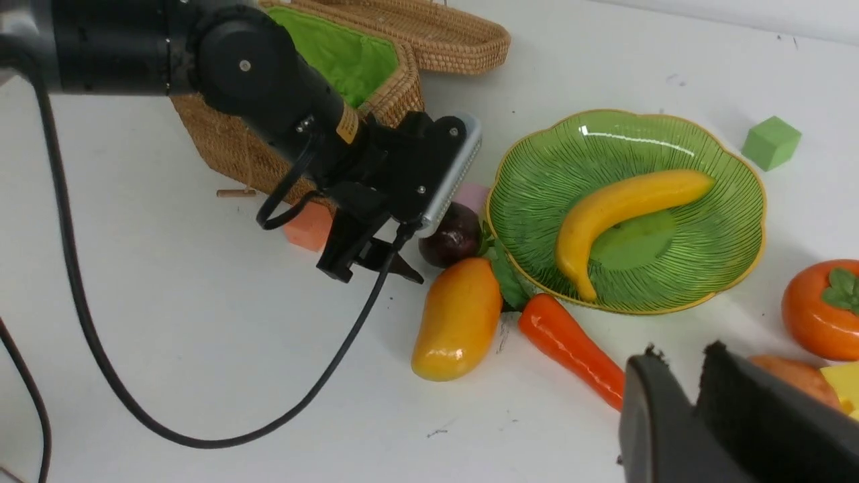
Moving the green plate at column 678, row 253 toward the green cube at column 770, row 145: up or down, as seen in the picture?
up
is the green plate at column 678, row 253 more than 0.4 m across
no
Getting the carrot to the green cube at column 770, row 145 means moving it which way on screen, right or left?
right
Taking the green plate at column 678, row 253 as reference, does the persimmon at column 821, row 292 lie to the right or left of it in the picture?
right
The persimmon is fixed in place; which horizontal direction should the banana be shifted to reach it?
right
